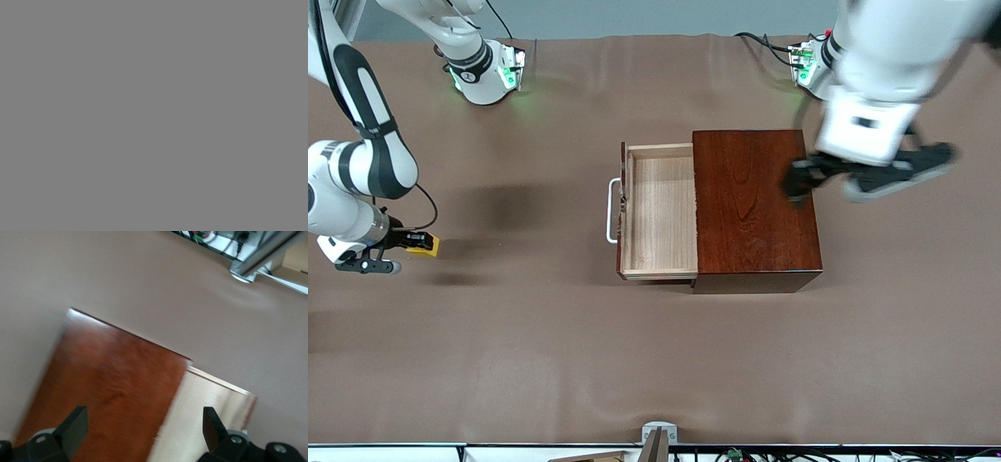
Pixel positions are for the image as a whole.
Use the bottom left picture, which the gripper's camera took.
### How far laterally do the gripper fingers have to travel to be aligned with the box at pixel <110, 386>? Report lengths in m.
0.081 m to the left

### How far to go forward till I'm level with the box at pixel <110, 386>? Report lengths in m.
About 0.212 m

